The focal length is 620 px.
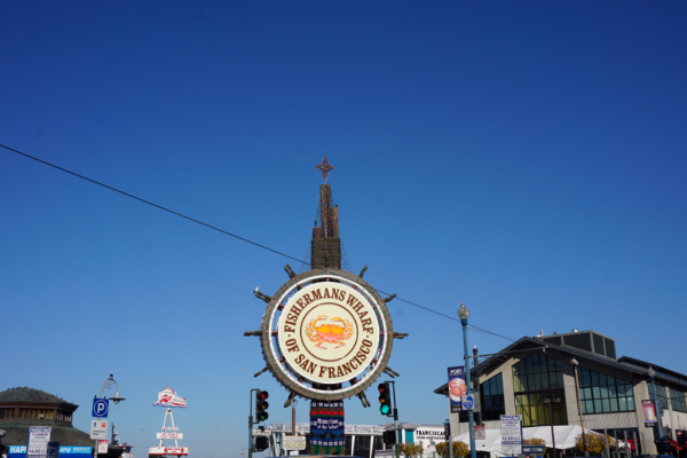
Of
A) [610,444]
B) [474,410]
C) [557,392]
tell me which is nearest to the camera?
[474,410]

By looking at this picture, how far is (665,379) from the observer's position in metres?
56.8

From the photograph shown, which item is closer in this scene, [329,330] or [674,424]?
[329,330]

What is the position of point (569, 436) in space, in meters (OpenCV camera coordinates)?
(18.72, 17.20, 51.50)

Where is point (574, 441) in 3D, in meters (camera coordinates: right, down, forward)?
(18.62, 17.14, 50.22)

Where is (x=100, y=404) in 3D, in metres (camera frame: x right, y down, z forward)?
(-10.98, 7.93, 28.08)

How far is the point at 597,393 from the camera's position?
56688 millimetres

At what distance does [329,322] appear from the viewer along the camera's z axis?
101ft

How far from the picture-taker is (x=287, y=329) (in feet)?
99.5

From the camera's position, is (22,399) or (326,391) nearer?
(326,391)

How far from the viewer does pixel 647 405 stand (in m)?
49.8

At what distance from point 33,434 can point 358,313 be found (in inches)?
701

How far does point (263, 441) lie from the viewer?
88.9ft

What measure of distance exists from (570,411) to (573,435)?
5969 mm

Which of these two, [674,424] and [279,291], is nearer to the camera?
[279,291]

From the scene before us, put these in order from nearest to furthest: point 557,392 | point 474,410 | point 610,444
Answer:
point 474,410
point 610,444
point 557,392

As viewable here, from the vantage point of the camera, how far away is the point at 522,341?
62.0m

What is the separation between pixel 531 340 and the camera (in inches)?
2375

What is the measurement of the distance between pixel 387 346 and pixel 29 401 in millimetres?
34178

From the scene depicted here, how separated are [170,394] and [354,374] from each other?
112 ft

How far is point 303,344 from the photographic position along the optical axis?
3036cm

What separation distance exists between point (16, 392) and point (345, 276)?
34780mm

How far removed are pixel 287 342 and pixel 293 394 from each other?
2.45m
